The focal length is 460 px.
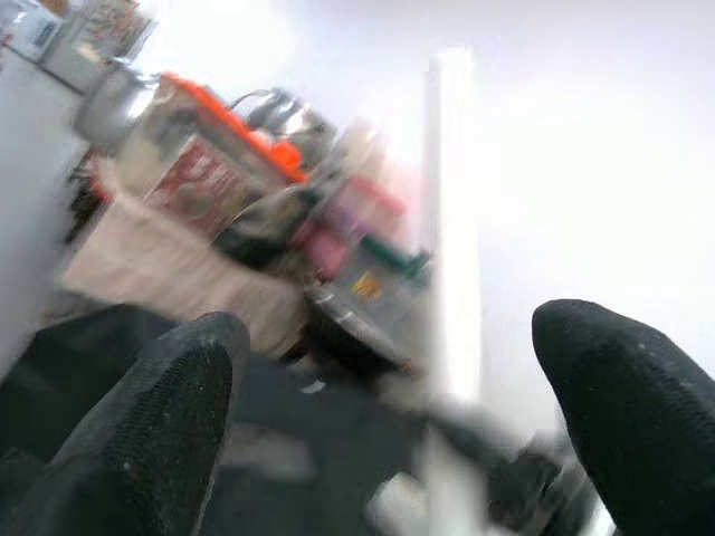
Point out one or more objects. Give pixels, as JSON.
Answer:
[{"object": "leg", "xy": [450, 223]}]

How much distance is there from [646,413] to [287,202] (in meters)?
1.078

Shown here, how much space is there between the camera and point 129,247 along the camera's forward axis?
3.041ft

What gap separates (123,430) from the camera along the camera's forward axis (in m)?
0.061

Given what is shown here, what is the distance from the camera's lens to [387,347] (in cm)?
92.1

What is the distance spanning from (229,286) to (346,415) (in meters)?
0.456

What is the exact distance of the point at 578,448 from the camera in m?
0.084

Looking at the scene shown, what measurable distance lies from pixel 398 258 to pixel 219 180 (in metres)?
0.425

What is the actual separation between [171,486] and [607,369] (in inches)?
2.78

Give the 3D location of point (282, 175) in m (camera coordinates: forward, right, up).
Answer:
(1.057, -0.185, 0.217)

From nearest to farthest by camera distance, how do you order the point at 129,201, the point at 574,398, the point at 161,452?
the point at 161,452 < the point at 574,398 < the point at 129,201

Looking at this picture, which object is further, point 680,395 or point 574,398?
point 574,398

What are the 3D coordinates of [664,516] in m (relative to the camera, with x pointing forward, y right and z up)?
(0.063, 0.042, -0.035)

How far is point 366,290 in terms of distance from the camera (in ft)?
3.424

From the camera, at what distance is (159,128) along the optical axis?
0.963m

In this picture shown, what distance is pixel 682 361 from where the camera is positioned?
6.9 cm

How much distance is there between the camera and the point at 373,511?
1.829 feet

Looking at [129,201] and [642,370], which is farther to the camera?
[129,201]
